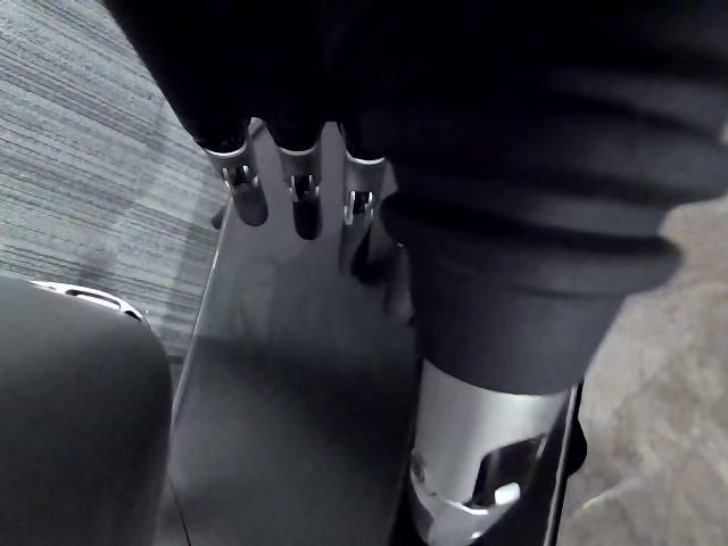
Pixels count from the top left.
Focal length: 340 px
> From the camera, how far is the surface at column 248, row 148? No need to be exact.
13 centimetres
> what is the distance from camera to the surface at column 165, row 316 minus the distance to the surface at column 251, row 332
No need to be exact.
32 centimetres
> Which one is less deep in the scene, the surface at column 521, row 378 or the surface at column 195, row 130?
the surface at column 521, row 378
